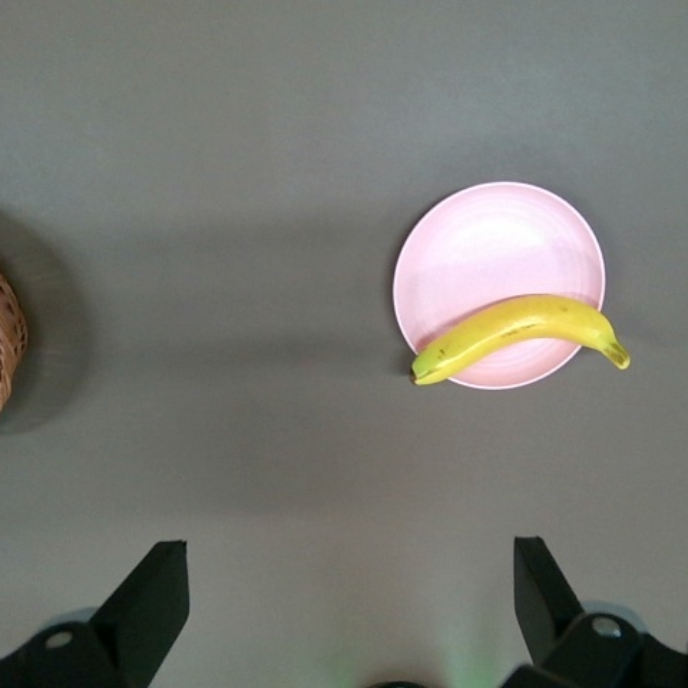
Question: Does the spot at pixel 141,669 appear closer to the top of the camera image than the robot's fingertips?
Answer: no

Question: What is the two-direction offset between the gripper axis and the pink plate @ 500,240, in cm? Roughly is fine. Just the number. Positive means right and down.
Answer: 12, -12

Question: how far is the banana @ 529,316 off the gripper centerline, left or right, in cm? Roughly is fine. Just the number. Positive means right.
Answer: 14

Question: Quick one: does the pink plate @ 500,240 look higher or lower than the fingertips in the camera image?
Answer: higher

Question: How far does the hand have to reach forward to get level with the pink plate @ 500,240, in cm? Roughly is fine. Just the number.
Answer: 37

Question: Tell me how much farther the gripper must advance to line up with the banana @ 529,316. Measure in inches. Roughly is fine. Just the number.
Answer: 14

